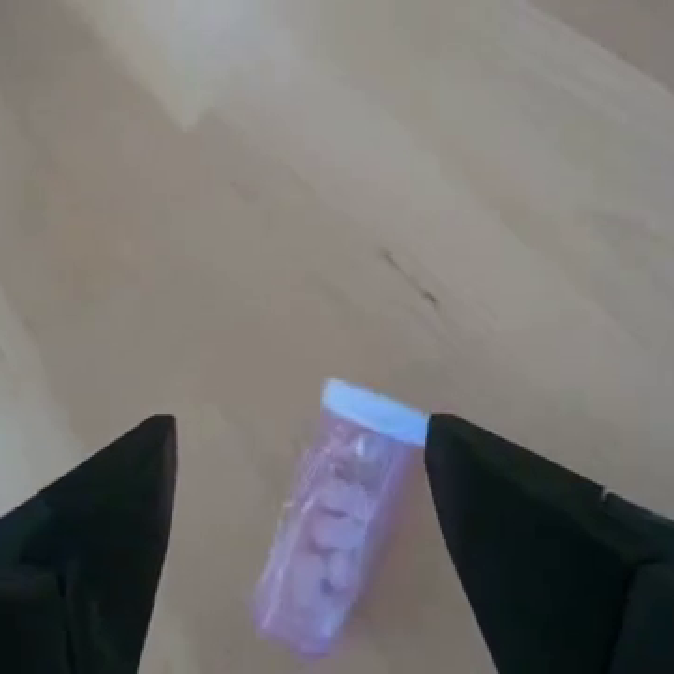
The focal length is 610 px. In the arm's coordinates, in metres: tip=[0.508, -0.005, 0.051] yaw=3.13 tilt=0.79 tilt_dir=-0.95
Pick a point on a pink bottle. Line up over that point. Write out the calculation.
Pink bottle: at (337, 515)
Going straight down, the gripper lands at: (405, 454)
Offset right in the image ≈ -0.019 m
Offset up in the image ≈ -0.015 m
Image right, in the arm's axes = (cos(yaw), sin(yaw)) = (cos(3.13), sin(3.13)) = (-1.000, 0.012)
Image up, in the arm's axes = (-sin(yaw), cos(yaw)) = (-0.012, -1.000)
Move = offset right · image right + offset up · image up = -0.019 · (-1.000, 0.012) + (-0.015) · (-0.012, -1.000) = (0.019, 0.015) m
Goal = tip + move = (0.508, -0.005) + (0.019, 0.015) = (0.527, 0.010) m
Length of the move = √(0.019² + 0.015²) = 0.024 m
Already lined up (within 0.02 m)? 0.024 ≥ 0.02, so no
